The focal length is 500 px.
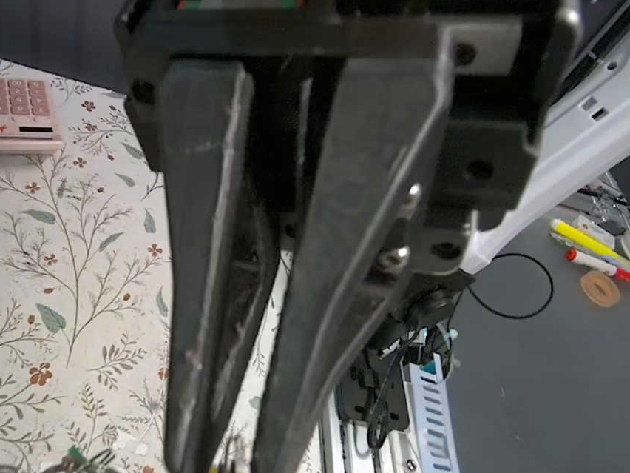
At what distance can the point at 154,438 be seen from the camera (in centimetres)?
38.1

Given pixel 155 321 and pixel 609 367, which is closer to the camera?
pixel 155 321

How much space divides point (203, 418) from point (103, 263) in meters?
0.408

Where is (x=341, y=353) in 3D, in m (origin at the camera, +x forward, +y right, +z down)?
(0.118, 0.005, 0.025)

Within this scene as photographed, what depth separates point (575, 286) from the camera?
0.754 metres

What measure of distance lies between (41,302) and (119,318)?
0.071 metres

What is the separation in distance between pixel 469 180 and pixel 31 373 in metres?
0.370

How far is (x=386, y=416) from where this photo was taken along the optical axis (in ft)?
1.589

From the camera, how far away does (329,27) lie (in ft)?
0.360

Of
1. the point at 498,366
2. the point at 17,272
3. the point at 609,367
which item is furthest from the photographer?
the point at 609,367

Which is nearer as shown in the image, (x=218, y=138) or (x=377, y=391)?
(x=218, y=138)

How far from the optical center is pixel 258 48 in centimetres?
10.9

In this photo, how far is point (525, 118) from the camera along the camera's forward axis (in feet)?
0.421

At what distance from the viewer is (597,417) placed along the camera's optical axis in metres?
0.619

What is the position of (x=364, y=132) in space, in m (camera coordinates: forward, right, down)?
(0.099, 0.008, -0.018)

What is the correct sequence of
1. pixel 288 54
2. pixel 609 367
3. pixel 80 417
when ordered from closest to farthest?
1. pixel 288 54
2. pixel 80 417
3. pixel 609 367

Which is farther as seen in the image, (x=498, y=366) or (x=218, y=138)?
(x=498, y=366)

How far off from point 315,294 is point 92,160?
50.9 centimetres

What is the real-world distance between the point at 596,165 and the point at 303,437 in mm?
368

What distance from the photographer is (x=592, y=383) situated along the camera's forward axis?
0.649 metres

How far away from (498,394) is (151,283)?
382 mm

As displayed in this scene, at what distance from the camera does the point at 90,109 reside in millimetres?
570

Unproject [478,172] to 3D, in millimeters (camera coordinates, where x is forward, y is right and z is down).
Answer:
(141, 40, -15)
